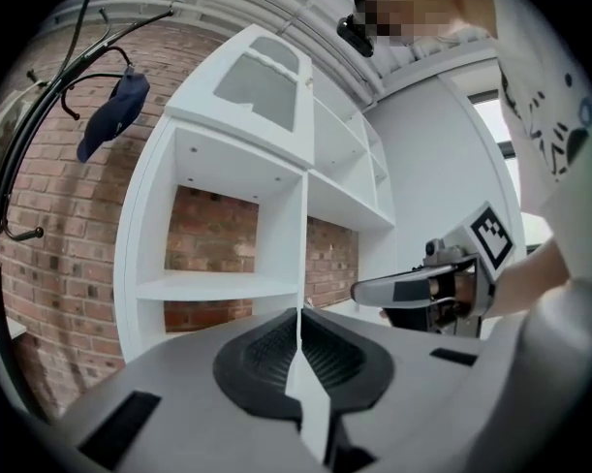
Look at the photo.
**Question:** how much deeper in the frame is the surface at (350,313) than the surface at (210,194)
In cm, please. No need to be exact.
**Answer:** 31 centimeters

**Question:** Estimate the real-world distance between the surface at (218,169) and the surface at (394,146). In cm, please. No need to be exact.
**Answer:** 144 centimeters

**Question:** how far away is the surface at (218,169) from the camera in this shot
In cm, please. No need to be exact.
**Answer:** 28 centimeters

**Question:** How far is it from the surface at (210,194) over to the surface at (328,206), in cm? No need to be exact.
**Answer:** 43 centimeters

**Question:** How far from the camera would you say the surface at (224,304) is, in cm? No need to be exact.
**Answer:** 46 centimeters

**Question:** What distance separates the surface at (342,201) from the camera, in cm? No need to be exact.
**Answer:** 48 centimeters

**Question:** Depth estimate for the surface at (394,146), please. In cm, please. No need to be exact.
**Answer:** 103 centimeters

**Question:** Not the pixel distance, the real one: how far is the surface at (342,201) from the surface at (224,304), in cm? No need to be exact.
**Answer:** 55 centimeters

